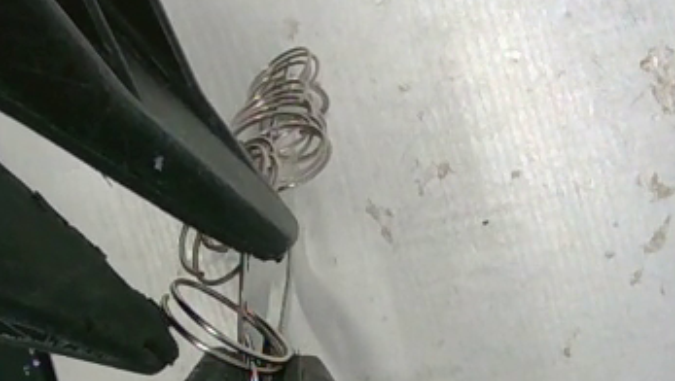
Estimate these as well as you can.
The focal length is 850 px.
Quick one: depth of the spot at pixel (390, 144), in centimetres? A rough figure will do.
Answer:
29 centimetres
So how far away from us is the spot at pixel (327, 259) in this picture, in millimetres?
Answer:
288 millimetres
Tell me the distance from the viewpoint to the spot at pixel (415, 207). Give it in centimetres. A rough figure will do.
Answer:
29 centimetres
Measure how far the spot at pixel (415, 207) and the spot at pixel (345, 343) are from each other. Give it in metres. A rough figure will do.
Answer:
0.05 metres
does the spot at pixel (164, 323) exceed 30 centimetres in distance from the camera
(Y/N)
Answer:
N
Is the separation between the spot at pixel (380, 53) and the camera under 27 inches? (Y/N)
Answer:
Y
